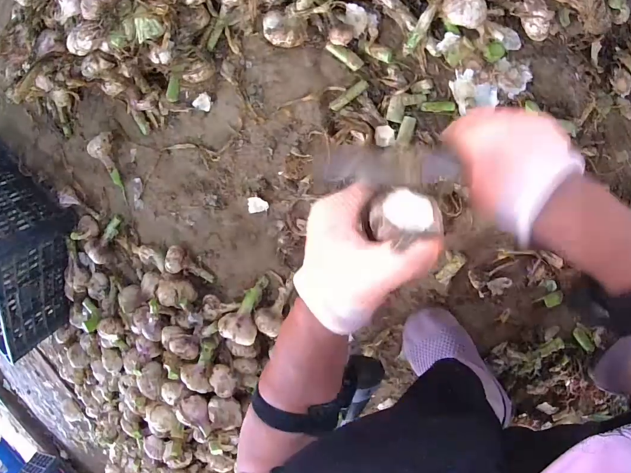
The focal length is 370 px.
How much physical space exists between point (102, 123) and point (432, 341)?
0.617 metres

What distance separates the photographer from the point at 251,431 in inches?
11.30

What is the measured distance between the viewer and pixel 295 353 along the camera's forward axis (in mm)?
258

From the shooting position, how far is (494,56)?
33.0 centimetres

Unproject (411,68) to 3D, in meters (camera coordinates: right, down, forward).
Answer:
(0.107, -0.196, 0.385)

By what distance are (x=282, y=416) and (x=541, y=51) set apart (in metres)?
0.465

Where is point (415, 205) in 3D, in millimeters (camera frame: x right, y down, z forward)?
(64, -19, 227)

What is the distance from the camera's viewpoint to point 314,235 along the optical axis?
0.818ft

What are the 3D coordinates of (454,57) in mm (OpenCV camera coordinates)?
(147, -195, 343)

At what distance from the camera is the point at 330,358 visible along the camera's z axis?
270 mm

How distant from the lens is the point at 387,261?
20.9 cm

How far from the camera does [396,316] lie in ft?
1.591

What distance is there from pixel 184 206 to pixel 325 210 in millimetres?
357

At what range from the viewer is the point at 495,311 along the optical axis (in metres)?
0.440

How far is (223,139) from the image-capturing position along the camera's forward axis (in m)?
0.477

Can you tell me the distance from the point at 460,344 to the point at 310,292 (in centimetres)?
29.0
